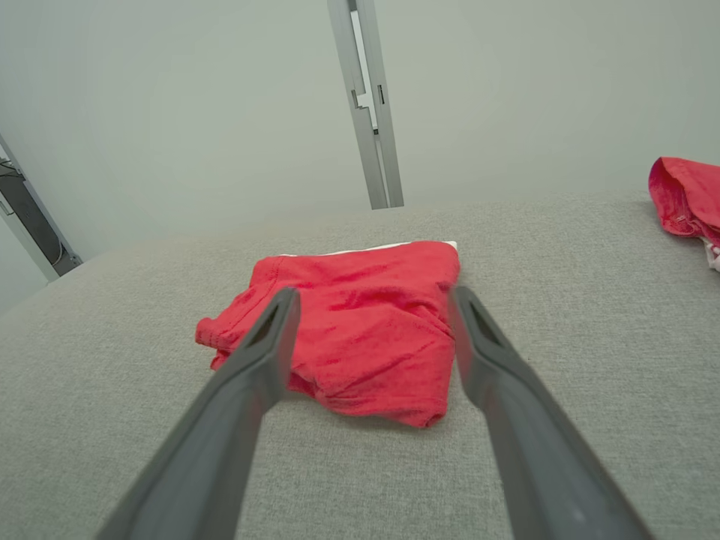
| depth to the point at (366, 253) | 332 mm |
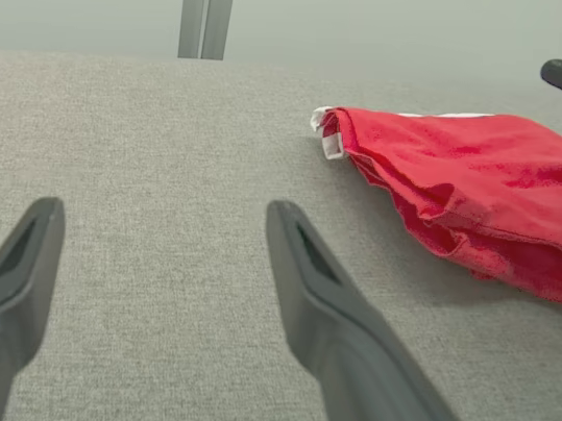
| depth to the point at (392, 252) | 308 mm |
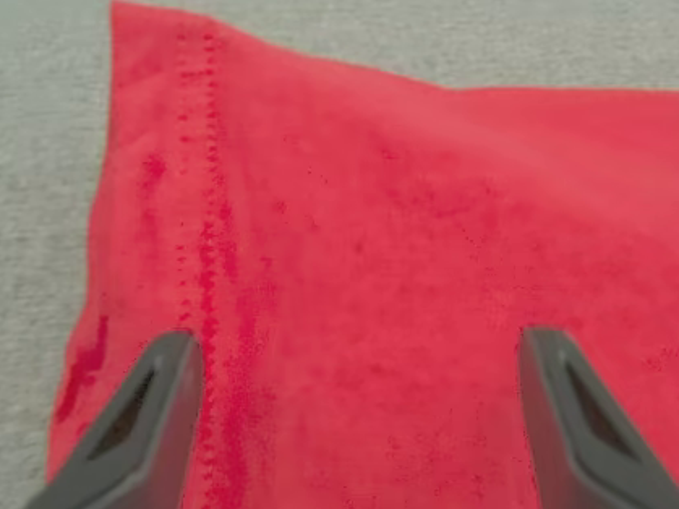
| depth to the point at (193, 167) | 146 mm |
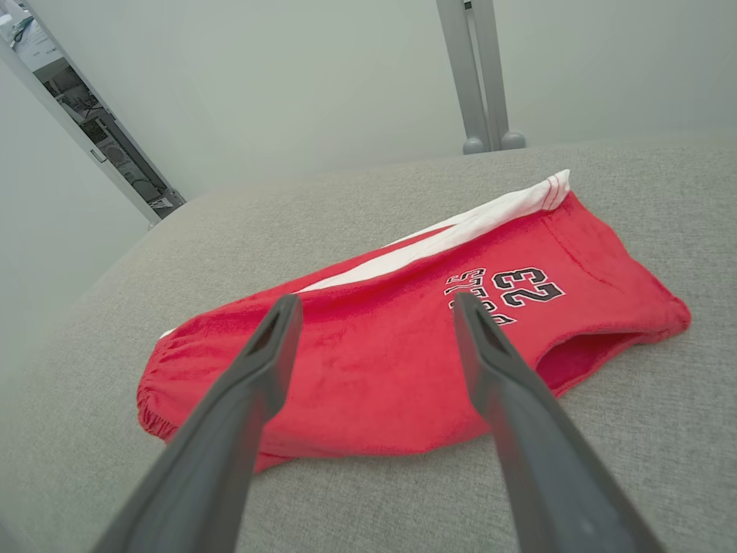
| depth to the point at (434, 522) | 185 mm |
